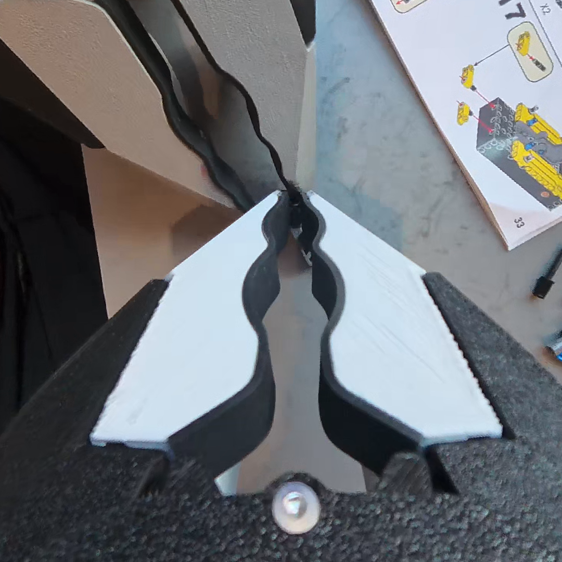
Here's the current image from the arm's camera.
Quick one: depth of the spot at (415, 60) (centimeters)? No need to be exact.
15 centimeters.
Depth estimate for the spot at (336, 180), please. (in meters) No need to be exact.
0.16 meters.
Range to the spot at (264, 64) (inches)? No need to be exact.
4 inches.
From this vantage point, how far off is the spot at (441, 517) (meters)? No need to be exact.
0.05 meters.
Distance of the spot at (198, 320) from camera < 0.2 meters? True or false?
True.
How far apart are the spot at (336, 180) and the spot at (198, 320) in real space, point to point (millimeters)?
100 millimeters.
